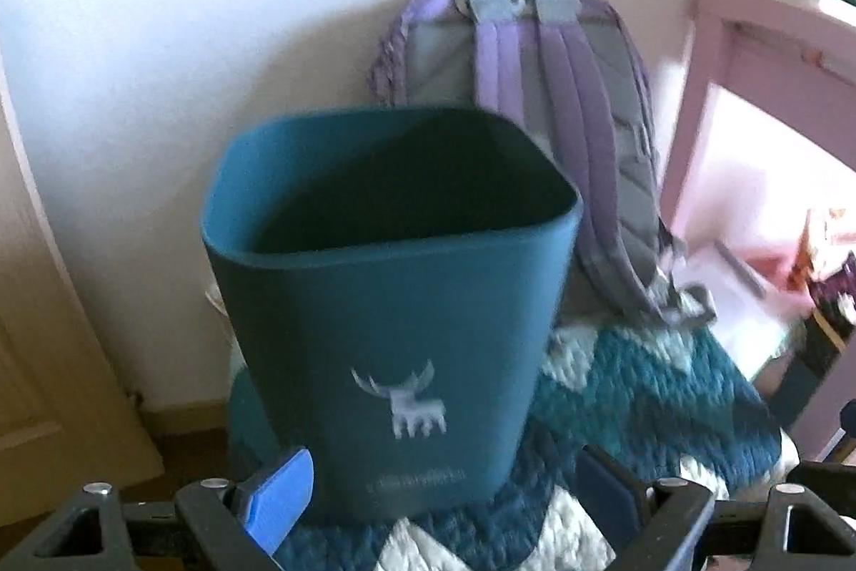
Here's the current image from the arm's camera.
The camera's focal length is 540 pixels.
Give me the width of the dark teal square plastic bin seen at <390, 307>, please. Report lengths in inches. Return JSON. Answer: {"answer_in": 7.9}
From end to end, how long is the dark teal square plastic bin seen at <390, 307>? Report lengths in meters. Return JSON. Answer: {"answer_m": 0.348}
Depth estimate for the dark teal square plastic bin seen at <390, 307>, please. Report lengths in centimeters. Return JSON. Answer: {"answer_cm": 27.0}
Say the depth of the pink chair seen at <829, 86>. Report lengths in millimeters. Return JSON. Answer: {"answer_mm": 469}
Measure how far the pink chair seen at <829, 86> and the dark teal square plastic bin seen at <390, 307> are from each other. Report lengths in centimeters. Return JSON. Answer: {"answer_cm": 59.0}
